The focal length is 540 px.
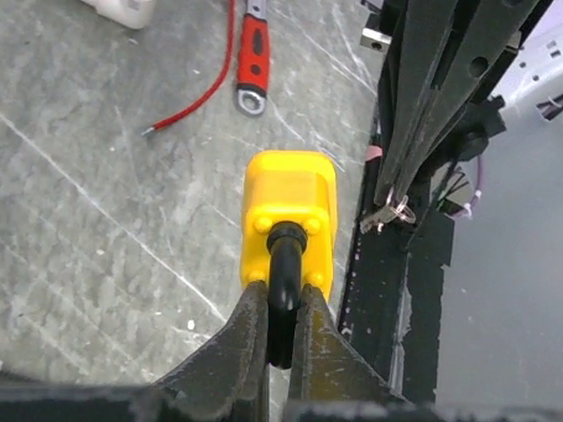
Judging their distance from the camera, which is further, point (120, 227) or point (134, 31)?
point (134, 31)

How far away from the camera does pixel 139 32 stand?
55.8cm

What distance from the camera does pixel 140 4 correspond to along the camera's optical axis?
1.702 ft

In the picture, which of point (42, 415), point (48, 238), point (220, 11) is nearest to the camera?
point (42, 415)

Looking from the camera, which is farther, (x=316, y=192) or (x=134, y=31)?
(x=134, y=31)

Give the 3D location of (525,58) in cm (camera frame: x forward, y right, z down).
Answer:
(49.8, 23.1, -14.4)

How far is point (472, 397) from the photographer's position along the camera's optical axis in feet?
1.79

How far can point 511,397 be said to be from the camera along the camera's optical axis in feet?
1.87

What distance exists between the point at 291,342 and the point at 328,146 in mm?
519

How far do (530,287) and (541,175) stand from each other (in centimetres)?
20.3

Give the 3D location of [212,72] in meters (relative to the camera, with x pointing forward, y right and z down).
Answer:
(0.577, -0.072, -0.146)

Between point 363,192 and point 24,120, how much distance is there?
34.3cm

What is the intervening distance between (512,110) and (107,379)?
1.415ft

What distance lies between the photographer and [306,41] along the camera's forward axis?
66.5cm

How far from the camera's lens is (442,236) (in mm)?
622

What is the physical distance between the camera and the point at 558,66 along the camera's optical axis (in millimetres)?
478

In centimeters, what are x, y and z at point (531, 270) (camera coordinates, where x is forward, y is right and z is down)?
(67.3, 32.6, 7.7)

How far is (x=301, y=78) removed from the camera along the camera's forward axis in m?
0.63

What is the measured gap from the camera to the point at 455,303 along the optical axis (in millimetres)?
590

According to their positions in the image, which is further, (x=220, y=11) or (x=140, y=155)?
(x=220, y=11)

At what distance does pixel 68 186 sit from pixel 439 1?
1.126ft

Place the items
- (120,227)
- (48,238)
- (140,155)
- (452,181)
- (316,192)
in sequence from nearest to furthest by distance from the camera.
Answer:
1. (316,192)
2. (48,238)
3. (120,227)
4. (140,155)
5. (452,181)

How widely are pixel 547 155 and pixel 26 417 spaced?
0.89 meters
